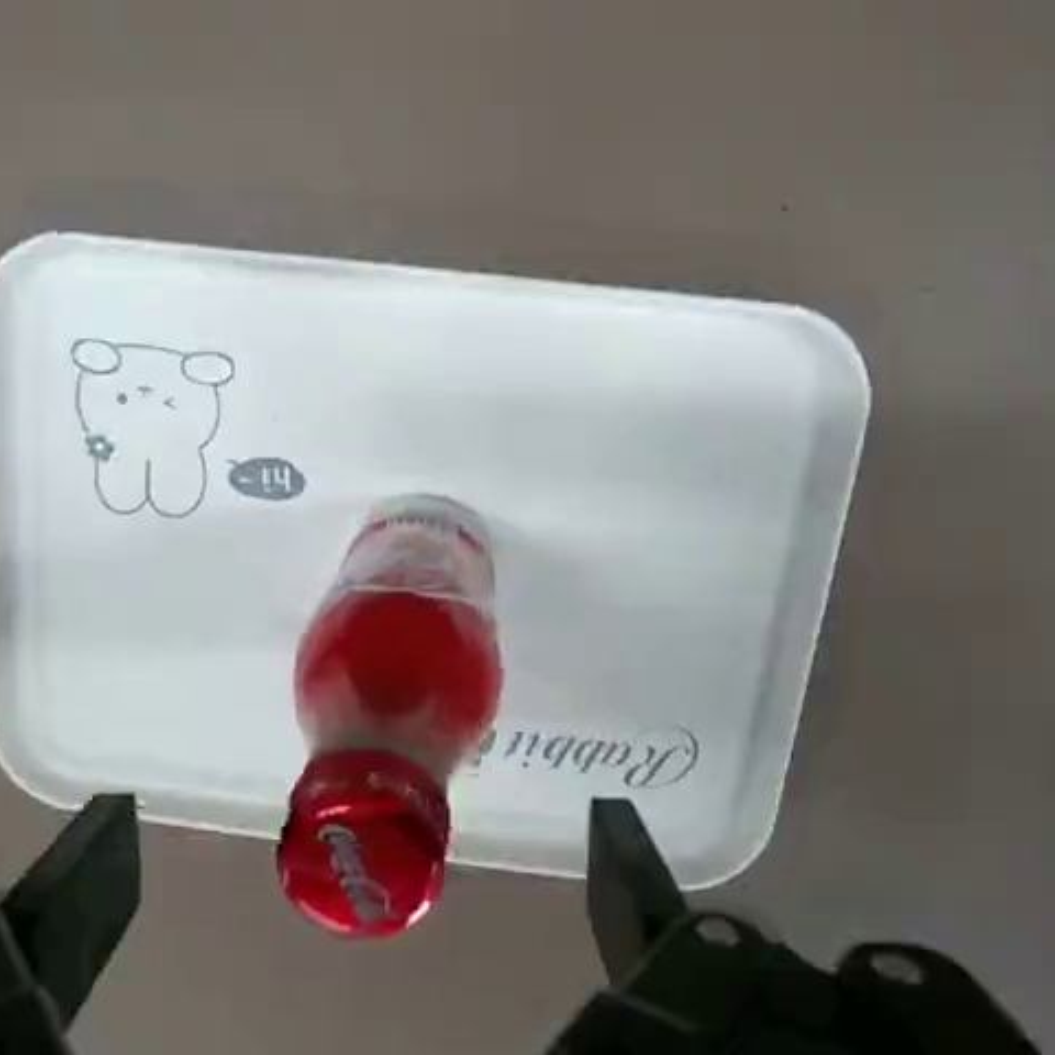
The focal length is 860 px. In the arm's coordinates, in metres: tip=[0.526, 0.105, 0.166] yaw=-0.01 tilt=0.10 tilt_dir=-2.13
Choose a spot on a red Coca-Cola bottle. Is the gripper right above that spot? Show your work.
Red Coca-Cola bottle: pixel (376, 704)
Going straight down, the gripper lands at: (367, 816)
Gap right in the picture ≈ 0.000 m
Gap up in the picture ≈ 0.015 m
Picture right, in the arm's axes = (cos(yaw), sin(yaw)) = (cos(-0.01), sin(-0.01)) = (1.000, -0.010)
Picture up, in the arm's axes = (-sin(yaw), cos(yaw)) = (0.010, 1.000)
Move = gap right · picture right + gap up · picture up = 0.000 · (1.000, -0.010) + 0.015 · (0.010, 1.000) = (0.000, 0.015) m
Goal = tip + move = (0.526, 0.105) + (0.000, 0.015) = (0.526, 0.120) m
Distance to move = √(0.000² + 0.015²) = 0.015 m
Lined up (within 0.02 m)? 0.015 < 0.02, so yes
